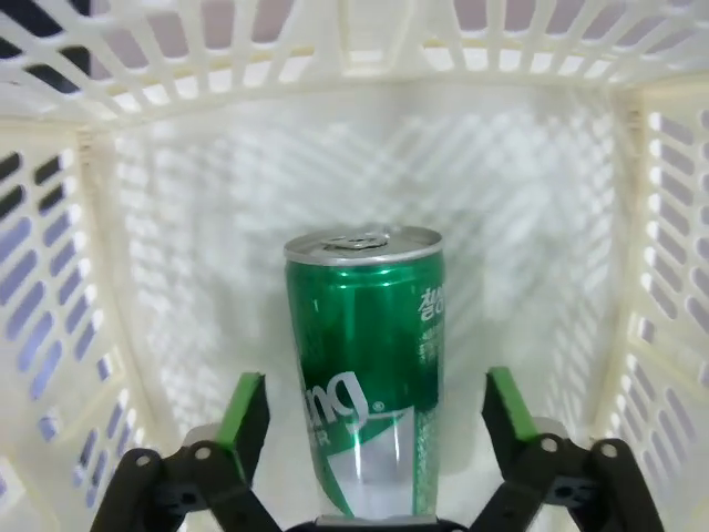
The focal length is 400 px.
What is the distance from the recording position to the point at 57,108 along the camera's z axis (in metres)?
0.093

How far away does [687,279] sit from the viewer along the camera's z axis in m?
0.115

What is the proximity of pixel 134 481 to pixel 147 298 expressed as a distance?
99 mm

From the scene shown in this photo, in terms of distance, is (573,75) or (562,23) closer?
(562,23)

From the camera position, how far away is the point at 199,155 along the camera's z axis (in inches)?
5.64

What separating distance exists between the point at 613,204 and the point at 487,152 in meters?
0.064

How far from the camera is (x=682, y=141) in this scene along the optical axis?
0.351ft

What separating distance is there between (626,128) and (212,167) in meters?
0.174

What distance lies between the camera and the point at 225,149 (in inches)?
5.63

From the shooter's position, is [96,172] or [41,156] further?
[96,172]

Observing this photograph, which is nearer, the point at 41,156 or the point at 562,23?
the point at 562,23

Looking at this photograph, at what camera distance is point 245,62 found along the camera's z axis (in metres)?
0.099

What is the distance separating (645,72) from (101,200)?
216mm

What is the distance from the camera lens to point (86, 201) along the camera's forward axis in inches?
5.42

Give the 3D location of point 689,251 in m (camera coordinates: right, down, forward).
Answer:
(0.125, -0.008, 0.112)

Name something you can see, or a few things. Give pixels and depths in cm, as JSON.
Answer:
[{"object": "green can", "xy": [366, 367], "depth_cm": 10.4}]

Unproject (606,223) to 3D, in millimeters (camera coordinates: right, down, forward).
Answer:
(111, -22, 151)

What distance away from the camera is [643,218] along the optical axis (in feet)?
0.459
